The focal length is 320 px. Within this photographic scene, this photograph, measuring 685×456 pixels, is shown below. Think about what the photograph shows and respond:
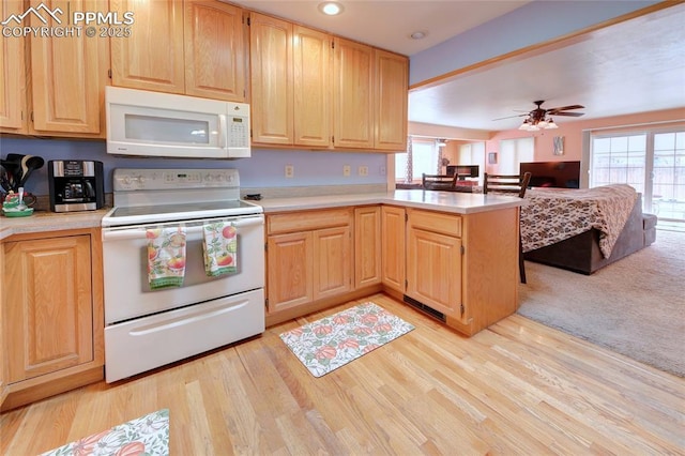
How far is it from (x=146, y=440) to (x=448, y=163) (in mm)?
10335

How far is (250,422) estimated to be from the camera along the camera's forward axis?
4.75 feet

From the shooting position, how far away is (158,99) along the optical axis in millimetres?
1915

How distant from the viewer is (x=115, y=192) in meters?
2.02

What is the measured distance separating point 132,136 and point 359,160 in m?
1.99

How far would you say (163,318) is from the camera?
5.79 ft

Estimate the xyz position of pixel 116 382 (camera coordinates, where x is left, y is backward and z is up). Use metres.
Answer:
(1.21, -1.72, -0.82)

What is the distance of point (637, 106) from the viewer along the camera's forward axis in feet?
19.6

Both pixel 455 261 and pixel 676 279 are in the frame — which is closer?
pixel 455 261

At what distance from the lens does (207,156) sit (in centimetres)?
209

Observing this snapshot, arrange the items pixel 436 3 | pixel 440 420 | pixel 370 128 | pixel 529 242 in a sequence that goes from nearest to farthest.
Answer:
1. pixel 440 420
2. pixel 436 3
3. pixel 370 128
4. pixel 529 242

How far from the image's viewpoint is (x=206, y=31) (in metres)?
2.11

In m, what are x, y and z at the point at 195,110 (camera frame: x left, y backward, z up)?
(0.92, -2.03, 0.74)

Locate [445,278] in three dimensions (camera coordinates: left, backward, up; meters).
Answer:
(-0.71, -2.23, -0.35)

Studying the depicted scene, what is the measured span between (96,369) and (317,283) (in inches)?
54.0

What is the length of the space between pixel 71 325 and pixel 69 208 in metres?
0.64

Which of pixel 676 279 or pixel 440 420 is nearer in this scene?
pixel 440 420

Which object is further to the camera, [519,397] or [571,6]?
[571,6]

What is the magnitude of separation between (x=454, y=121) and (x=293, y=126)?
6322mm

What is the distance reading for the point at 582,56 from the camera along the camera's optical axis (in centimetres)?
346

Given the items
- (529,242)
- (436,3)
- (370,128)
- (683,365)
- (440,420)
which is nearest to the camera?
(440,420)

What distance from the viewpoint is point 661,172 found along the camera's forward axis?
663 cm

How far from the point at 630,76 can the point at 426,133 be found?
4.38 meters
